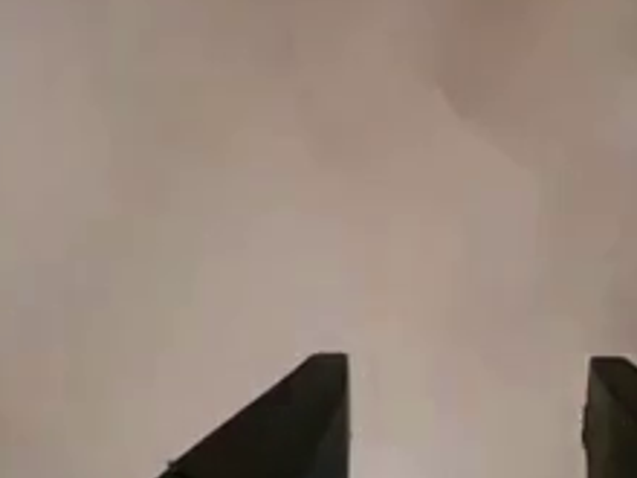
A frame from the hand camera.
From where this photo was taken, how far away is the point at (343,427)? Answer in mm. about 92 millimetres
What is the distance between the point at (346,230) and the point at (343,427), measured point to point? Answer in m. about 0.174 metres
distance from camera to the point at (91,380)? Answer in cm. about 21.6 centimetres
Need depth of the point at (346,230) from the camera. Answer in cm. about 26.5 centimetres
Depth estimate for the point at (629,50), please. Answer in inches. about 14.2 inches
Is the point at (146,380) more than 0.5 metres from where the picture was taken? no
